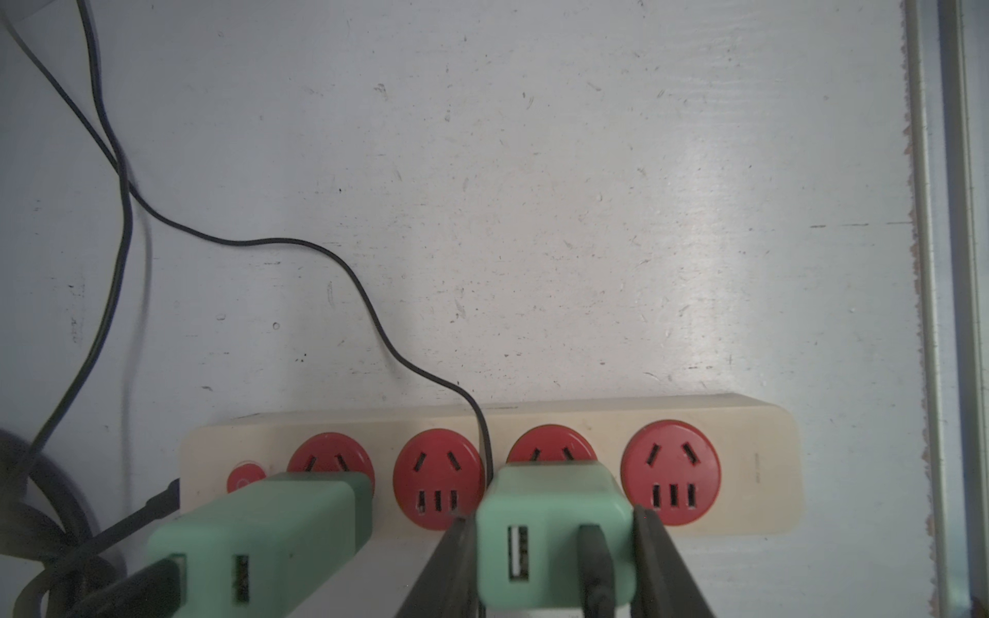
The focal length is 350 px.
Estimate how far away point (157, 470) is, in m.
0.18
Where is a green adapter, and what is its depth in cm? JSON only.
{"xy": [541, 500], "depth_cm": 8.5}
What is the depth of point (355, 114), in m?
0.17
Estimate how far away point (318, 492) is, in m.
0.12
